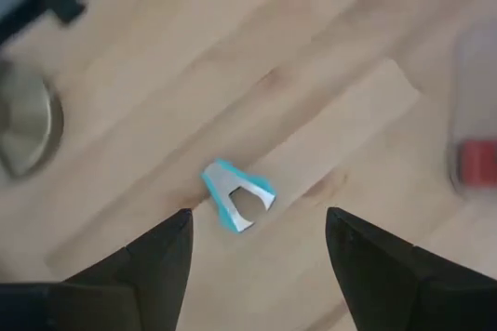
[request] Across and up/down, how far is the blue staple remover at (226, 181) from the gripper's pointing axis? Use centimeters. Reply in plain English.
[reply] Shift 1.6 centimetres to the left and 3.2 centimetres down.
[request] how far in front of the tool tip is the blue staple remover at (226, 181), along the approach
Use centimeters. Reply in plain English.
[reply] 11.2 centimetres forward.
